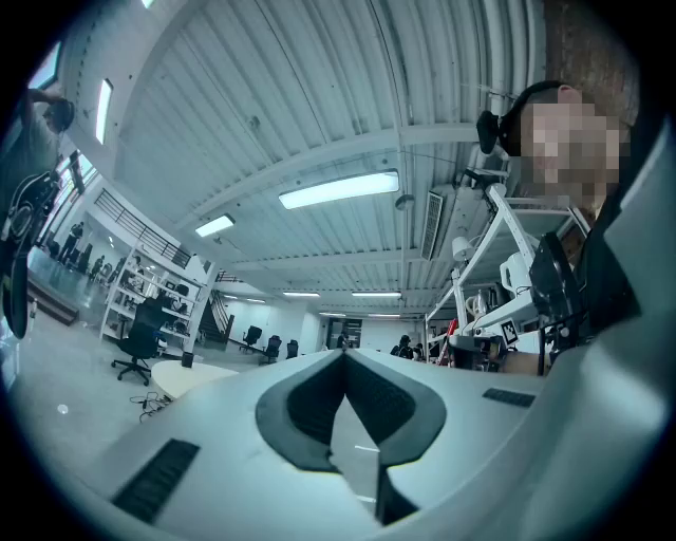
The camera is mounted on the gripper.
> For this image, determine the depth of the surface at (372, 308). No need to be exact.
~558 cm
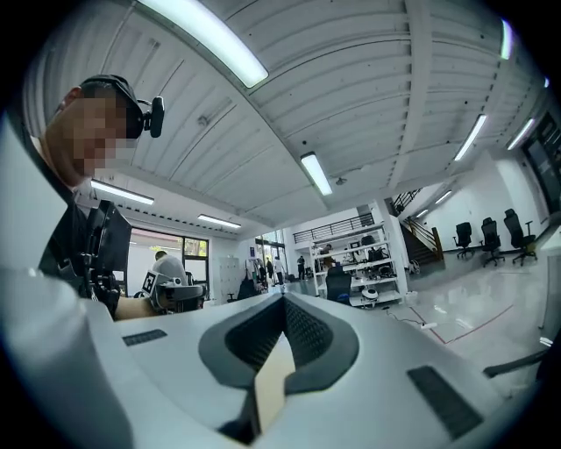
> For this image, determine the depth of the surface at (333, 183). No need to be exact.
~270 cm
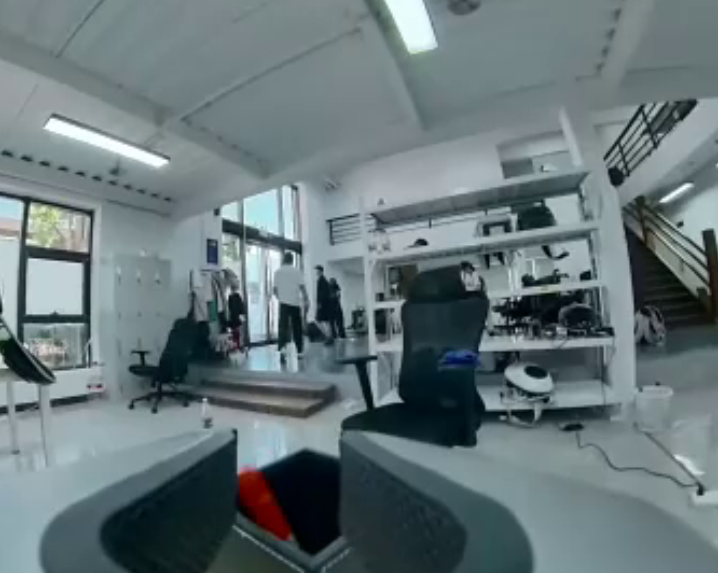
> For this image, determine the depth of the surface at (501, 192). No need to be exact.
~260 cm
